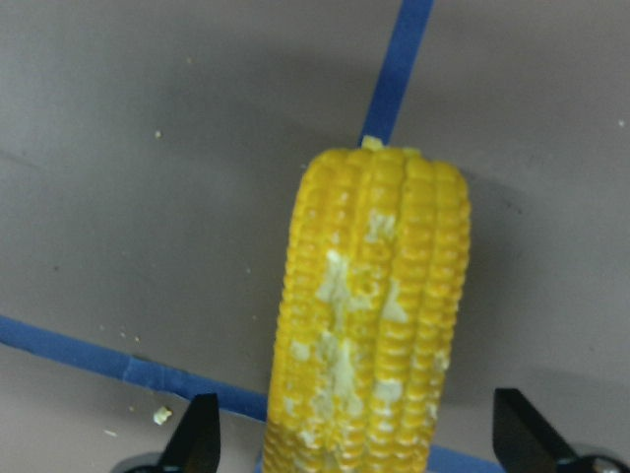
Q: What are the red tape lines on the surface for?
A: The tape lines are blue, not red, and the photo doesn't show what they're for.
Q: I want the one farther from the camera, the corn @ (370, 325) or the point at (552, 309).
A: point at (552, 309)
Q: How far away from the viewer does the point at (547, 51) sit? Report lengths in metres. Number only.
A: 0.154
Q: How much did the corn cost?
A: I can't tell the corn's price from the photo.
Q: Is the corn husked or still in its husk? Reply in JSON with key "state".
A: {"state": "husked"}
